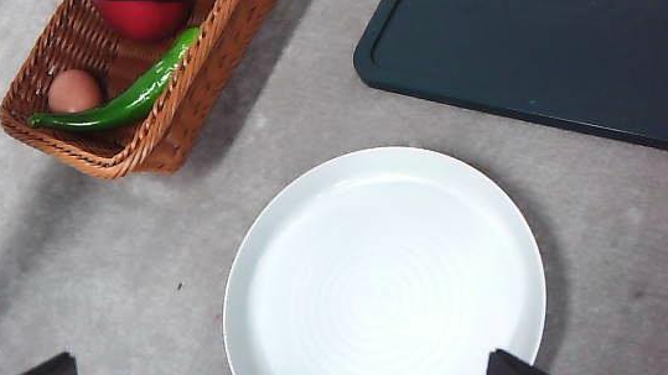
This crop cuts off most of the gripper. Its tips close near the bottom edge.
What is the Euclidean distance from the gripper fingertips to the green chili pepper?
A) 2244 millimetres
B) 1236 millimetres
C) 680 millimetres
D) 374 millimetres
D
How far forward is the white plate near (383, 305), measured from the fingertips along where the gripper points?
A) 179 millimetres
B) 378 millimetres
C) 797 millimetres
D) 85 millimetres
A
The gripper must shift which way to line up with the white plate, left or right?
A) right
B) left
A
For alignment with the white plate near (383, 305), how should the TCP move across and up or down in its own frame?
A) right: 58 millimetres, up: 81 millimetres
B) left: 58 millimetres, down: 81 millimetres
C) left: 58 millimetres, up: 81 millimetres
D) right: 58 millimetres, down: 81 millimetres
D
